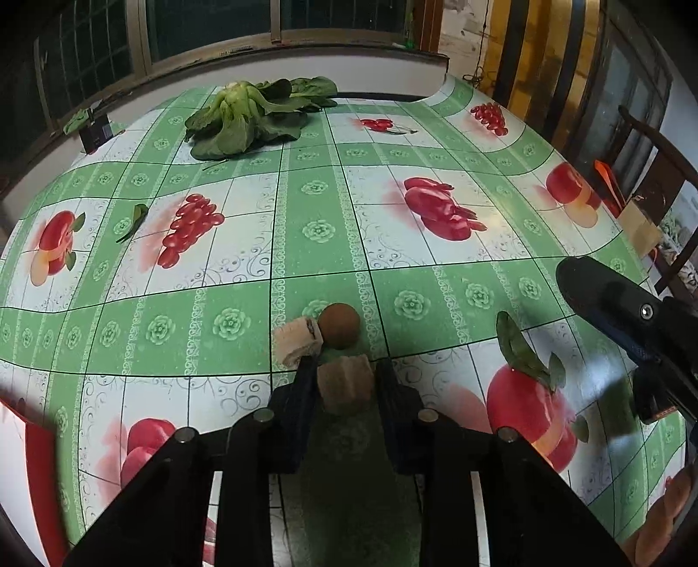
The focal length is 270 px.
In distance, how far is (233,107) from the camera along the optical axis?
22.9cm

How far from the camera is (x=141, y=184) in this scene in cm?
21.4

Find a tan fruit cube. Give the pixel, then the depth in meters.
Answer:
[344,393], 0.103 meters

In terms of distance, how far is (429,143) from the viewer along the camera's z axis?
0.949 feet

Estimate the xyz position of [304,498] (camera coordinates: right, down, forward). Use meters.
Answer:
(-0.018, 0.088, 0.091)

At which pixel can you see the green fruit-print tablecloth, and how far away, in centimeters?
(318, 231), 18.0 centimeters

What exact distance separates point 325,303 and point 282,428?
8.1 cm

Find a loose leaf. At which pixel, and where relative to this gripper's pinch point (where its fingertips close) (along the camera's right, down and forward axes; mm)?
(133, 220), offset (-203, -105, 60)

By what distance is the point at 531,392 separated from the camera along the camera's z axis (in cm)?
11.8

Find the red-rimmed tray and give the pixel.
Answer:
(41, 471)

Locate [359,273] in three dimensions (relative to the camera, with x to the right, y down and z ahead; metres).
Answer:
(0.008, -0.013, 0.160)

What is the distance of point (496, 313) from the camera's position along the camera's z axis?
0.485 feet

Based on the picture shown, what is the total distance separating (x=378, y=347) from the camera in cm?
13.4

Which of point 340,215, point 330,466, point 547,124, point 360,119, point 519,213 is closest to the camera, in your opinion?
point 330,466

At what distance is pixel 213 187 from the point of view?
216 millimetres

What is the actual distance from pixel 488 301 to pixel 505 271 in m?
0.036

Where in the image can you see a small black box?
(96, 133)

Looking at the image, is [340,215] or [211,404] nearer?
[211,404]

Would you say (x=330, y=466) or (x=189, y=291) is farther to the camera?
(x=189, y=291)

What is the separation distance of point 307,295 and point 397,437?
96mm

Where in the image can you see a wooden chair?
(657, 141)

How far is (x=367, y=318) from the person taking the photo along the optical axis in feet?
0.470

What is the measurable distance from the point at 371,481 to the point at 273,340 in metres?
0.084
